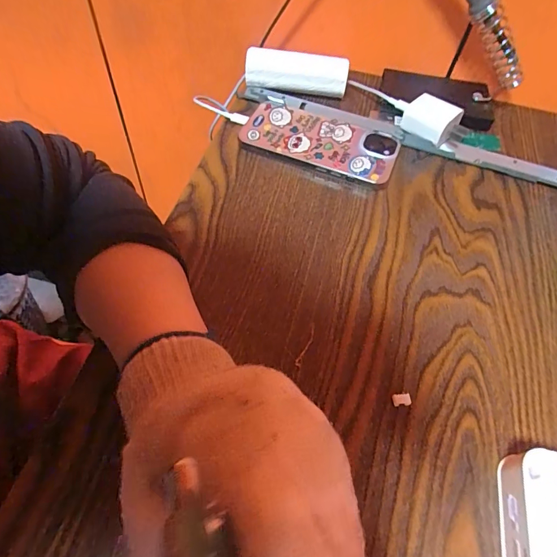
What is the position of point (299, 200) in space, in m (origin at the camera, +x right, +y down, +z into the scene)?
(0.018, -0.066, 0.339)

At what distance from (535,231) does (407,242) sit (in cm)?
11.5

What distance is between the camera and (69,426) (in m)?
0.229

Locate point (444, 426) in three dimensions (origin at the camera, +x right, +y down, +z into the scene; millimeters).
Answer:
(103, 91, 246)

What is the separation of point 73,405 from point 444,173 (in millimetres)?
351

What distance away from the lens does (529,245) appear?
330mm

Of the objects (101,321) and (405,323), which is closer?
(101,321)

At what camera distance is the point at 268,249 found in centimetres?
30.9

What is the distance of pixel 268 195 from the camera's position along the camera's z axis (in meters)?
0.339

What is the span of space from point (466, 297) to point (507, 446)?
103 millimetres

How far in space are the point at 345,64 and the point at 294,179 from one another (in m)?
0.133

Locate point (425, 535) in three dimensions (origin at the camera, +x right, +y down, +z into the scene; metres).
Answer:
(0.079, 0.138, 0.214)

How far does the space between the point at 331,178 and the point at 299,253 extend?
8.7 centimetres

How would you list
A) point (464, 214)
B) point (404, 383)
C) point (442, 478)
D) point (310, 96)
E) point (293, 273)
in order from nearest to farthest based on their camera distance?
point (442, 478) < point (404, 383) < point (293, 273) < point (464, 214) < point (310, 96)

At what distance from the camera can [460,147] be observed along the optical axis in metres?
0.379

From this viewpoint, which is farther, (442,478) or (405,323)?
(405,323)

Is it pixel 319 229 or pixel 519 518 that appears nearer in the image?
pixel 519 518

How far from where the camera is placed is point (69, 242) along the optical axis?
0.244 m

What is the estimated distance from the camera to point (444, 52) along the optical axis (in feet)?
1.658

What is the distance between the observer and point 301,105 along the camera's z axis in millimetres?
398

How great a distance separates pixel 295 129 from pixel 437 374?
0.808ft

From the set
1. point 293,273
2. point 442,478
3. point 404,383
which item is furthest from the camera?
point 293,273

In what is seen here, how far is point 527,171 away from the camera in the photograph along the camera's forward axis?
0.372 metres
